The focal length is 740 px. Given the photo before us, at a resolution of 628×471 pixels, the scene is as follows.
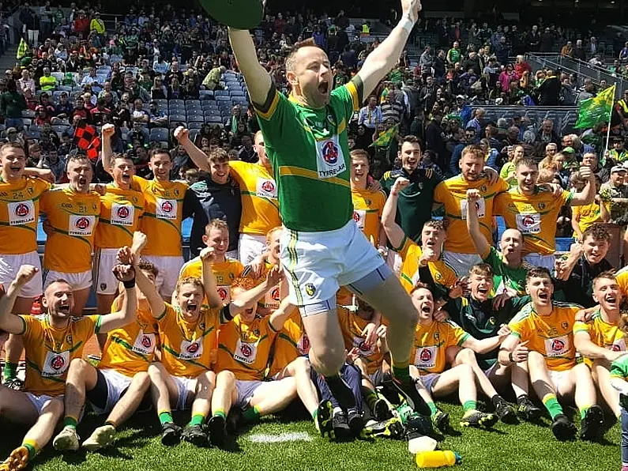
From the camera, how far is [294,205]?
378 centimetres

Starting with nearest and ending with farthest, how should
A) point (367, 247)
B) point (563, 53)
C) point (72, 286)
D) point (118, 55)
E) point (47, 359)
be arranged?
point (367, 247) < point (47, 359) < point (72, 286) < point (118, 55) < point (563, 53)

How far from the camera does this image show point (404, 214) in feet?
21.6

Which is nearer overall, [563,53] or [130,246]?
[130,246]

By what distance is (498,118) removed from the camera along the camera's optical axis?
1728 centimetres

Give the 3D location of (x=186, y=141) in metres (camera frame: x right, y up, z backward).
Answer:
(-1.07, 0.79, -6.21)

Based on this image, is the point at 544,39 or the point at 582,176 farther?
the point at 544,39

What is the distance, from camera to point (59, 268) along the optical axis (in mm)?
6145

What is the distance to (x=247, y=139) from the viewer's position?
1301cm

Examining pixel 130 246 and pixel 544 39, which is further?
pixel 544 39

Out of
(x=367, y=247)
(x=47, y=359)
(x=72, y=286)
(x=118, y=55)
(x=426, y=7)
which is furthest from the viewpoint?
(x=426, y=7)

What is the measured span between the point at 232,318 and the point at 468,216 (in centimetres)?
209

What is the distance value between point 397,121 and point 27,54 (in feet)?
33.3

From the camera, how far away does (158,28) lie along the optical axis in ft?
72.6

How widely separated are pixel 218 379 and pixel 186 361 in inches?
11.9

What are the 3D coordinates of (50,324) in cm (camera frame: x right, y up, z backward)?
(-175, -59, -491)

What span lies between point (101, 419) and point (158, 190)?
2.12 meters

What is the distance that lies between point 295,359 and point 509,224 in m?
2.42

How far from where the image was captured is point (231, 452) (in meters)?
4.67

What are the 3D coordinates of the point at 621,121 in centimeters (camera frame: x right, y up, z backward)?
(621, 231, -1494)

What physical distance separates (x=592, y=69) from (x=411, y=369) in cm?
1802

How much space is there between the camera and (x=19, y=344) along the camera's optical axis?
5133 mm

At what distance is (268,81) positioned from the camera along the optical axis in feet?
11.6
